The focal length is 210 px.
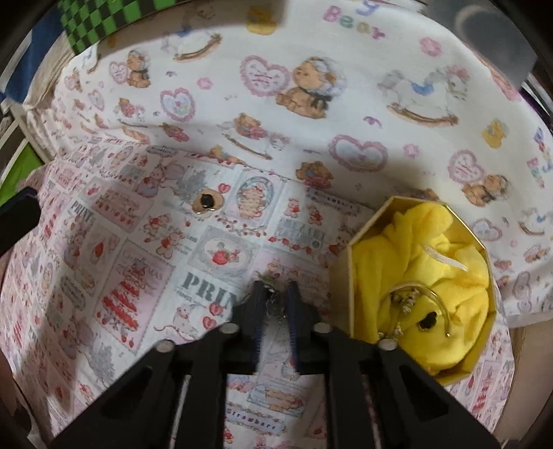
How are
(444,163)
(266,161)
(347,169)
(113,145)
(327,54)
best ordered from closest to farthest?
(327,54)
(444,163)
(347,169)
(266,161)
(113,145)

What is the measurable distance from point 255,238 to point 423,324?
127mm

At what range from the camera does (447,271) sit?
113 mm

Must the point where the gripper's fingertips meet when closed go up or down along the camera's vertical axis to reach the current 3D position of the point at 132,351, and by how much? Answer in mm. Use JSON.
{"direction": "down", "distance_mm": 45}

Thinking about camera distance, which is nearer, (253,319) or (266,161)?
(253,319)

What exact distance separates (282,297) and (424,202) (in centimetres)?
11.2

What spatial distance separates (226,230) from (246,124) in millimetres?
75

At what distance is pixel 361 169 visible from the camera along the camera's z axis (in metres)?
0.125

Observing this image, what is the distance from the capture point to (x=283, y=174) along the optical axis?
0.534 ft

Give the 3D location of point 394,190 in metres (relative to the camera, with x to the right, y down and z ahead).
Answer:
(0.083, -0.029, 0.127)

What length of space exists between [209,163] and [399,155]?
14.9 centimetres

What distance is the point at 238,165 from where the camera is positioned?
17.2cm

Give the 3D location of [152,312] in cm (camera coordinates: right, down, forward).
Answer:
(-8.2, 5.4, 11.8)

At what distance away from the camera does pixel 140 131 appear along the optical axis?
0.565ft

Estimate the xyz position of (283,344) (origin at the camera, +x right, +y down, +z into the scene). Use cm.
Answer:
(0.5, 6.6, 11.3)

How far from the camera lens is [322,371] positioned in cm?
6.7

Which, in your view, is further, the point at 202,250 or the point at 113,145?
the point at 113,145

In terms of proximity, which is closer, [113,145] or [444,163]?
[444,163]

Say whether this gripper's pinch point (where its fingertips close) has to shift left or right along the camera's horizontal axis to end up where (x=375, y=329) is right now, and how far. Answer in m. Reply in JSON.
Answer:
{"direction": "right", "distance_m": 0.048}

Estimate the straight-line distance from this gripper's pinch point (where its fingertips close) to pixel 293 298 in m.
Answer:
0.027

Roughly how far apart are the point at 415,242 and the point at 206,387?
139 millimetres

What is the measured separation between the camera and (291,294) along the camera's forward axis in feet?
0.355

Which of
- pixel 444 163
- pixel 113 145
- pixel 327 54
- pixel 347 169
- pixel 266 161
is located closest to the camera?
pixel 327 54

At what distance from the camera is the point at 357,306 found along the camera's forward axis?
0.312ft

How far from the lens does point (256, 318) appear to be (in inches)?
3.40

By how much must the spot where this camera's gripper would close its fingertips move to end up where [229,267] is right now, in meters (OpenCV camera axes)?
(-0.031, -0.014, 0.006)

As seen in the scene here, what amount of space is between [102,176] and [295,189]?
0.209 metres
